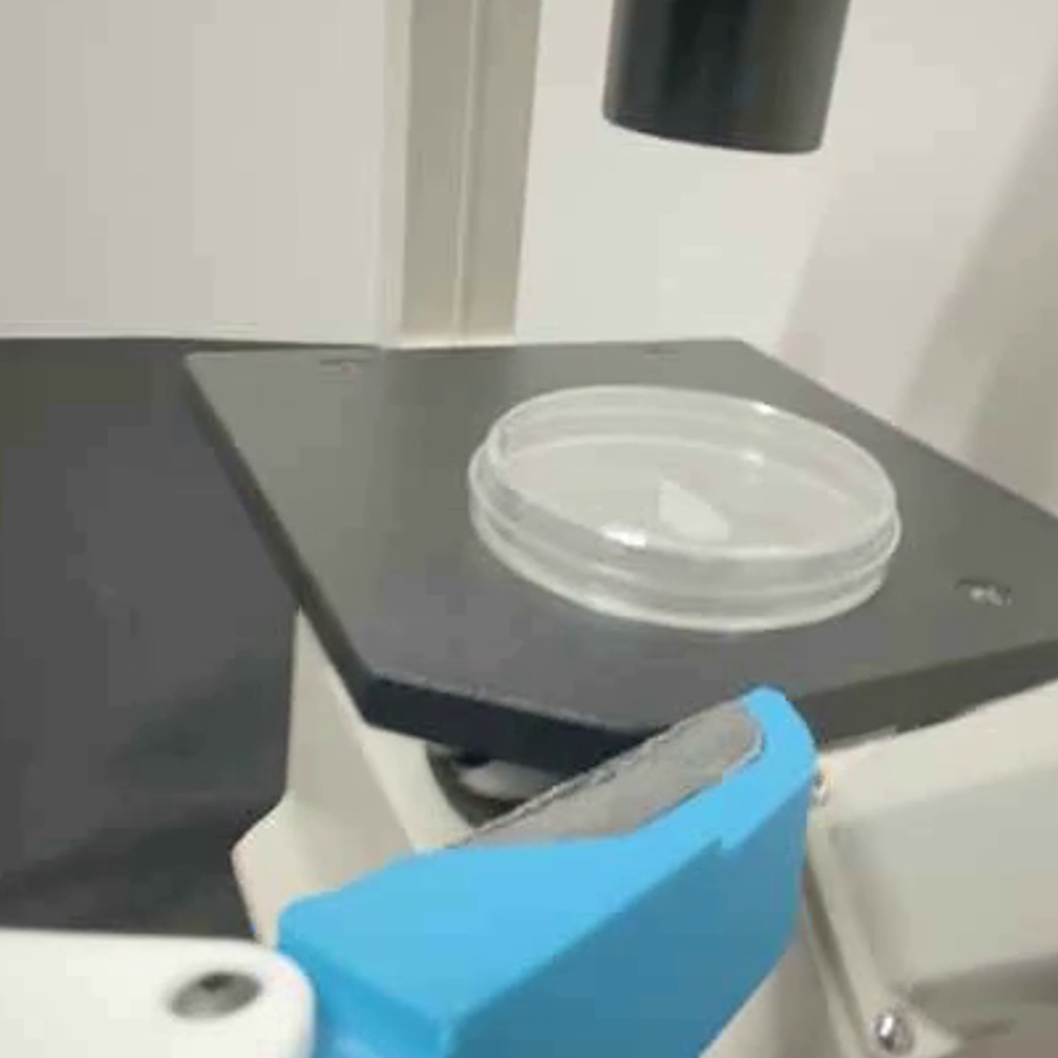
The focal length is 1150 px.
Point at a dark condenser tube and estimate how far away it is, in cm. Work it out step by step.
Location: (731, 48)
Endpoints: (614, 26), (840, 49)
Apparent span = sqrt((840 - 614)^2 + (49 - 26)^2) = 227 px
True span ≈ 4.4 cm
Depth = focal length * true span / apparent span = 1150 * 4.4 / 227 = 22.3 cm
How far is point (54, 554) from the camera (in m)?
0.61
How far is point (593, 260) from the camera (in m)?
0.69
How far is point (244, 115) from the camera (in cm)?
91.7
